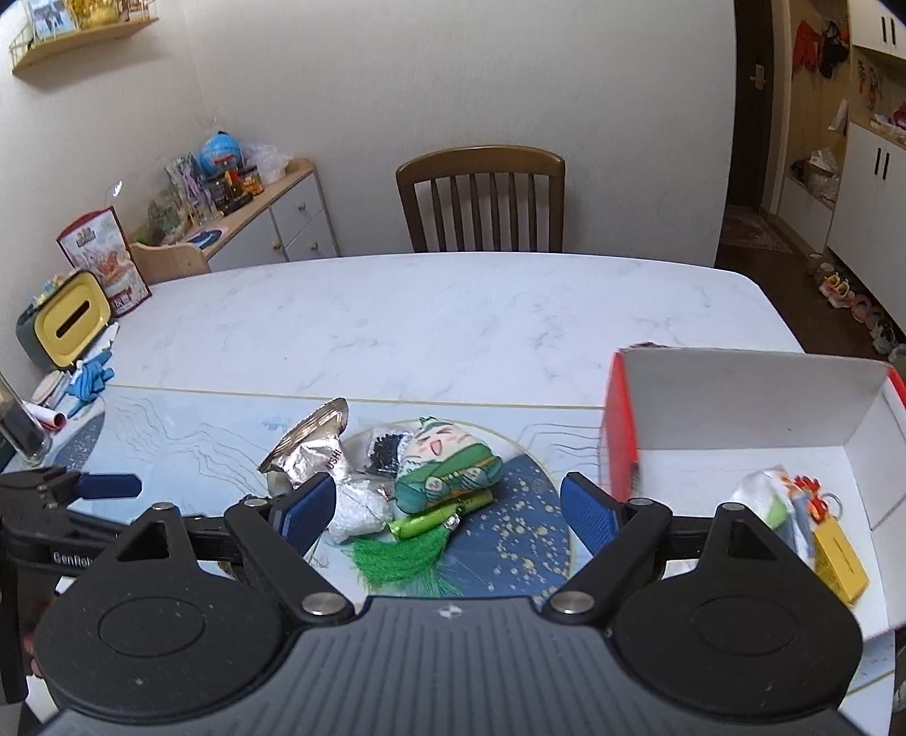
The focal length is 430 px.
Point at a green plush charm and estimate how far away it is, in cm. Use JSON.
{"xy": [448, 465], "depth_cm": 29.1}
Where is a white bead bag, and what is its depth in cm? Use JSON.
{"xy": [360, 507], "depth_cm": 30.0}
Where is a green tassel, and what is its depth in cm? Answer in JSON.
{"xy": [408, 558], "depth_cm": 28.6}
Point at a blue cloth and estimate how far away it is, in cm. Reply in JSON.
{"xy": [91, 380], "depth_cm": 49.4}
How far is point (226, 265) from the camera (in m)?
0.81
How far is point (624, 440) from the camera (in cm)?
22.8
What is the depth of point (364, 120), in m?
1.05
